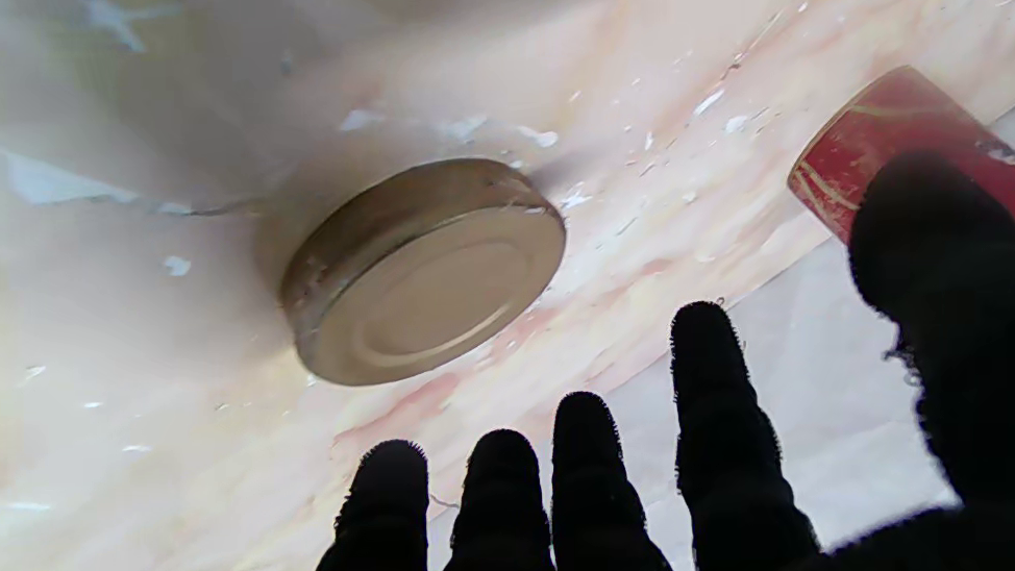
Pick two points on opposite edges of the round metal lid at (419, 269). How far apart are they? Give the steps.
Physical span ≈ 8.0 cm
Endpoints: (295, 335), (548, 201)
Span in pixels = √((548 - 295)² + (335 - 201)²) = 286 px
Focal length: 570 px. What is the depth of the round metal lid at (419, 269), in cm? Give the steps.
Distance = focal length × physical span / span in pixels = 570 × 8.0 / 286 = 15.9 cm
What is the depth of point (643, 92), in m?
0.19
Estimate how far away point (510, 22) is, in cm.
13.7
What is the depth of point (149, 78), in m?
0.10
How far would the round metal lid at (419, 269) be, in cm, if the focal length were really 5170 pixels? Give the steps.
Distance = focal length × physical span / span in pixels = 5170 × 8.0 / 286 = 144.6 cm
